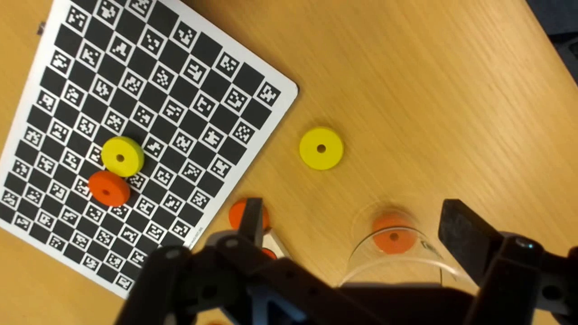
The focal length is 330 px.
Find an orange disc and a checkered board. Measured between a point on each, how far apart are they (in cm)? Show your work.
Orange disc: pixel (109, 188), depth ≈ 29.8 cm
Checkered board: pixel (143, 76), depth ≈ 27.6 cm
Gap across the image ≈ 10.4 cm
Depth gap = 29.8 - 27.6 = 2.2 cm
Straight-line distance = sqrt(gap across the image^2 + depth gap^2) = sqrt(10.4^2 + 2.2^2) = 10.6 cm
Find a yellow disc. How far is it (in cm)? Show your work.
Location: (322, 145)
Opposite edges: (305, 133), (336, 164)
Span in the image = sqrt((336 - 305)^2 + (164 - 133)^2) = 44 px
Actual span ≈ 3.6 cm
Distance = focal length * actual span / span in the image = 330 * 3.6 / 44 = 27.0 cm
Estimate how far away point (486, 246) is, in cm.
12.5
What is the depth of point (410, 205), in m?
0.287
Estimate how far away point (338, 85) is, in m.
0.266
